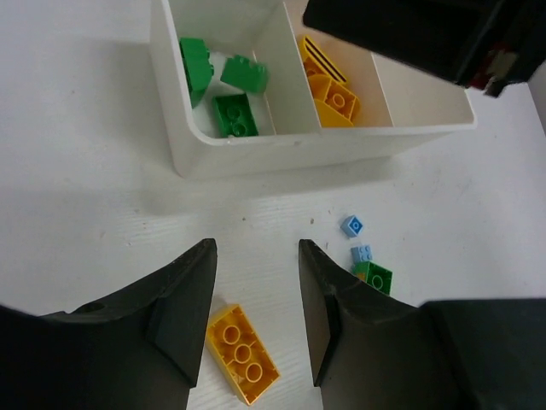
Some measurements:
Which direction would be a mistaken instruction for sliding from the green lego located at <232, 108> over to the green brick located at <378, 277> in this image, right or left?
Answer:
left
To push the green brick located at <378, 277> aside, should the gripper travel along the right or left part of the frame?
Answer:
right
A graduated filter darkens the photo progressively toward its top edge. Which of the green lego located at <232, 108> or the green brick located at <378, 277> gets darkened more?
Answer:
the green lego
